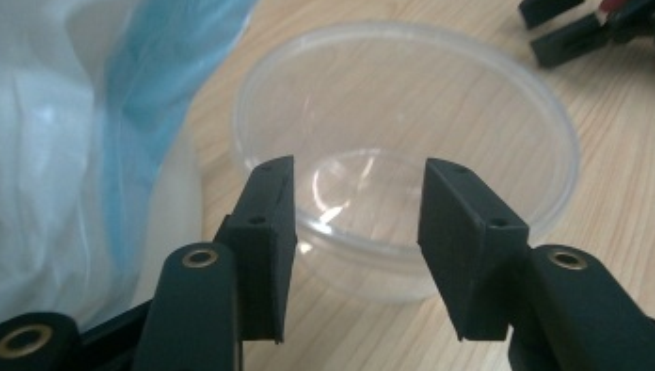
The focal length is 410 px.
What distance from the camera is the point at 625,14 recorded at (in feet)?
0.771

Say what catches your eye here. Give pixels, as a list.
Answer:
- round clear plastic bowl (413,132)

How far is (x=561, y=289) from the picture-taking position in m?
0.064

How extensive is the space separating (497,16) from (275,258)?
1.063 ft

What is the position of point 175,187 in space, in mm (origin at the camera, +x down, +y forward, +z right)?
(1, 195, -73)

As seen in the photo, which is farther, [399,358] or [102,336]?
[399,358]

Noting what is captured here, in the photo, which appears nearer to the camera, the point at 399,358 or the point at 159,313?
the point at 159,313

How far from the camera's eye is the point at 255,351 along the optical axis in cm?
15.6

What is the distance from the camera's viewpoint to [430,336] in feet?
0.533

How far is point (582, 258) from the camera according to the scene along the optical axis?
0.071 meters

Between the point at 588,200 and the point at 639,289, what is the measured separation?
0.049 metres

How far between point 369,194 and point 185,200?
0.293 feet

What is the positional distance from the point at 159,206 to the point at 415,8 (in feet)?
0.831

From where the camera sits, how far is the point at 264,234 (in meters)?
0.075

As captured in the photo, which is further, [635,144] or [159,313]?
[635,144]

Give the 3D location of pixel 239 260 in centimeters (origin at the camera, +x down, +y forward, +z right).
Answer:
(1.4, 7.7, -1.6)

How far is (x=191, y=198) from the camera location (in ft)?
0.640

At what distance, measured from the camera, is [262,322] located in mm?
80
